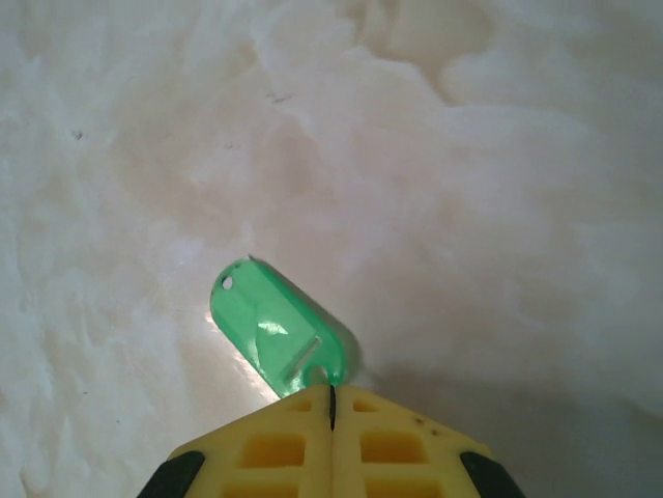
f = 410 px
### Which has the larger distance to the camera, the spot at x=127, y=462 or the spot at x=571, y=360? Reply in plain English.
Ranking the spot at x=127, y=462 and the spot at x=571, y=360 by depth, the farther comes out as the spot at x=127, y=462.

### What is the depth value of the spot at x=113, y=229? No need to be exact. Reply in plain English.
Relative to the camera, the spot at x=113, y=229 sits at a depth of 5 inches.

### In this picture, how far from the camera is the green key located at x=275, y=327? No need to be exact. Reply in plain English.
From the lens, the green key located at x=275, y=327 is about 4 inches away.

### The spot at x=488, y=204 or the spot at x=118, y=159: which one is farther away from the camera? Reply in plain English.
From the camera's viewpoint, the farther of the spot at x=488, y=204 and the spot at x=118, y=159 is the spot at x=118, y=159.

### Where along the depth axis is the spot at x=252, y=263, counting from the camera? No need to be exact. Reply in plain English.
Along the camera's viewing axis, the spot at x=252, y=263 is 5 inches out.

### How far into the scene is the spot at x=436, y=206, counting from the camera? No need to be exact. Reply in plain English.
The photo places the spot at x=436, y=206 at a depth of 4 inches.

